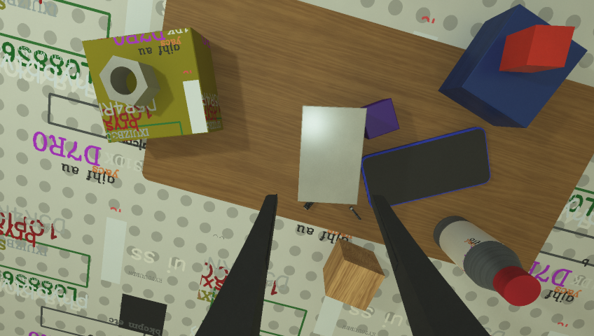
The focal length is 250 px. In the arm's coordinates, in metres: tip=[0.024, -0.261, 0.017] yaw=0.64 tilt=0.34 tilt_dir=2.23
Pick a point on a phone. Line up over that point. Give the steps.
Phone: at (428, 167)
Where the gripper would land: (316, 162)
Gap right in the picture: about 0.131 m
Gap up in the picture: about -0.020 m
Picture right, in the arm's axes = (cos(yaw), sin(yaw)) = (cos(0.64), sin(0.64)) = (0.802, 0.597)
Picture up, in the arm's axes = (-sin(yaw), cos(yaw)) = (-0.597, 0.802)
Move = gap right * picture right + gap up * picture up = 0.131 * (0.802, 0.597) + (-0.020) * (-0.597, 0.802) = (0.117, 0.062) m
Target = tip + move = (0.024, -0.261) + (0.117, 0.062) = (0.141, -0.199) m
Distance to move = sqrt(0.117^2 + 0.062^2) = 0.132 m
Lined up before moving (within 0.02 m)? 0.132 >= 0.02, so no
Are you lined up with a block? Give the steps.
Block: at (331, 154)
Where the gripper would land: (316, 162)
Gap right in the picture: about 0.013 m
Gap up in the picture: about 0.007 m
Picture right, in the arm's axes = (cos(yaw), sin(yaw)) = (cos(0.64), sin(0.64)) = (0.802, 0.597)
Picture up, in the arm's axes = (-sin(yaw), cos(yaw)) = (-0.597, 0.802)
Move = gap right * picture right + gap up * picture up = 0.013 * (0.802, 0.597) + 0.007 * (-0.597, 0.802) = (0.006, 0.013) m
Target = tip + move = (0.024, -0.261) + (0.006, 0.013) = (0.030, -0.248) m
Distance to move = sqrt(0.006^2 + 0.013^2) = 0.014 m
Lined up (within 0.02 m)? 0.014 < 0.02, so yes
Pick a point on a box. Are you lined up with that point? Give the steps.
Box: at (176, 79)
Where the gripper would land: (316, 162)
Gap right in the picture: about -0.134 m
Gap up in the picture: about 0.076 m
Picture right, in the arm's axes = (cos(yaw), sin(yaw)) = (cos(0.64), sin(0.64)) = (0.802, 0.597)
Picture up, in the arm's axes = (-sin(yaw), cos(yaw)) = (-0.597, 0.802)
Move = gap right * picture right + gap up * picture up = -0.134 * (0.802, 0.597) + 0.076 * (-0.597, 0.802) = (-0.153, -0.019) m
Target = tip + move = (0.024, -0.261) + (-0.153, -0.019) = (-0.129, -0.280) m
Distance to move = sqrt((-0.153)^2 + (-0.019)^2) = 0.154 m
Lined up (within 0.02 m)? 0.154 >= 0.02, so no
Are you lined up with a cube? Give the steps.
Cube: at (380, 118)
Where the gripper would land: (316, 162)
Gap right in the picture: about 0.066 m
Gap up in the picture: about 0.037 m
Picture right, in the arm's axes = (cos(yaw), sin(yaw)) = (cos(0.64), sin(0.64)) = (0.802, 0.597)
Picture up, in the arm's axes = (-sin(yaw), cos(yaw)) = (-0.597, 0.802)
Move = gap right * picture right + gap up * picture up = 0.066 * (0.802, 0.597) + 0.037 * (-0.597, 0.802) = (0.031, 0.069) m
Target = tip + move = (0.024, -0.261) + (0.031, 0.069) = (0.055, -0.192) m
Distance to move = sqrt(0.031^2 + 0.069^2) = 0.076 m
Lined up (within 0.02 m)? 0.076 >= 0.02, so no
